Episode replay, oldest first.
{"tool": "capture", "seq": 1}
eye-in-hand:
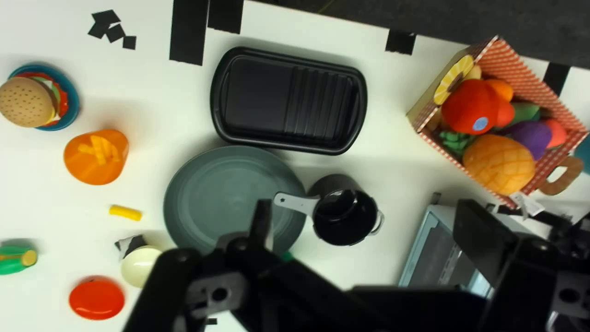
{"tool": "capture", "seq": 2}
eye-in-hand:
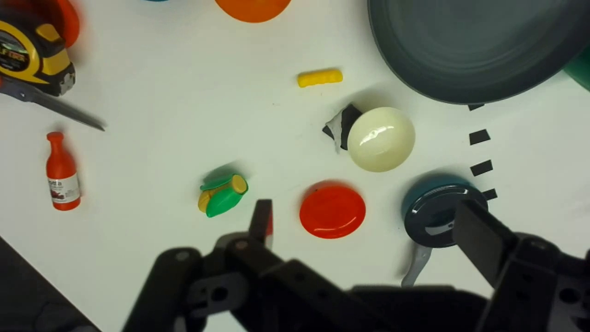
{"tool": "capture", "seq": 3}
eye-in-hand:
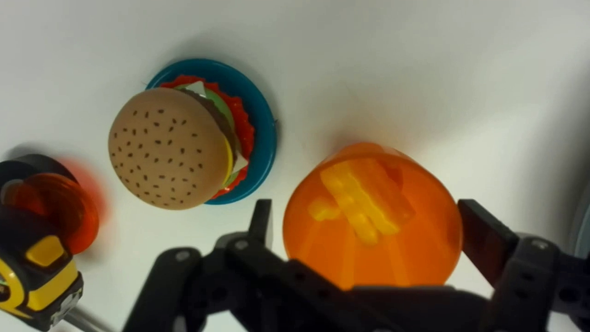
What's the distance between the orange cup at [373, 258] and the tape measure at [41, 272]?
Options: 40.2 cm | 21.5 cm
21.5 cm

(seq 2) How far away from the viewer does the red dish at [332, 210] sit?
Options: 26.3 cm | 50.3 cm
50.3 cm

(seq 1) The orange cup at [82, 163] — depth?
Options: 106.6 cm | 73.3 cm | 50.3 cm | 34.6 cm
50.3 cm

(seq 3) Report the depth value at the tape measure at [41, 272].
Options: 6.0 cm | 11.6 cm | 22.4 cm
22.4 cm

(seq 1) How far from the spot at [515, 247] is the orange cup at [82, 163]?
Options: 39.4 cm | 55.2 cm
55.2 cm

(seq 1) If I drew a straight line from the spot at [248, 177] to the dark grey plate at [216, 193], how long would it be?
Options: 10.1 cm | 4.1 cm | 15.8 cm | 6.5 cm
6.5 cm

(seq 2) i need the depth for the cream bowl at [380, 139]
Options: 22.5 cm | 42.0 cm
42.0 cm

